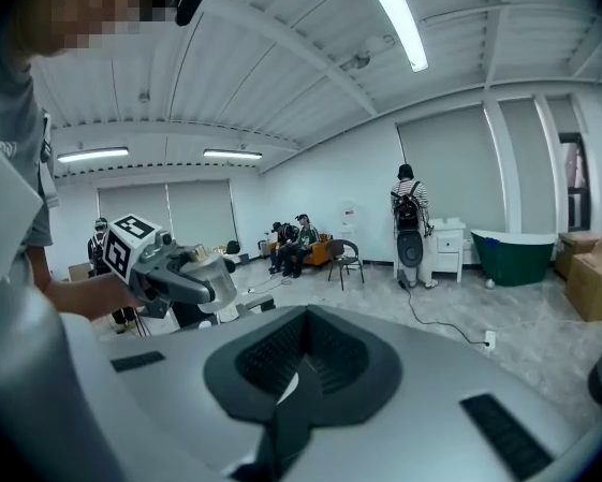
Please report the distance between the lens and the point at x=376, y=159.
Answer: ~251.4 cm.
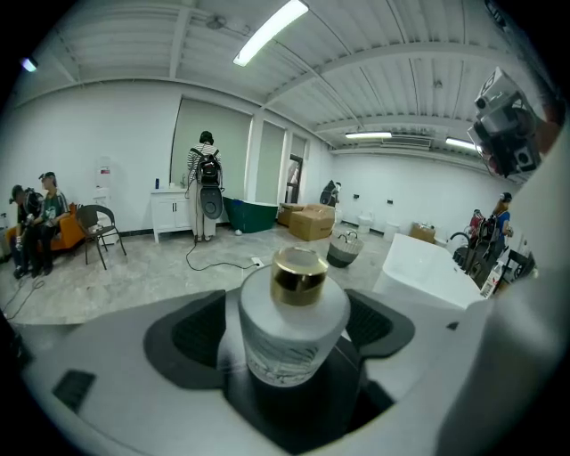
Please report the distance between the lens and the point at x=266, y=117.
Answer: ~257.4 cm.
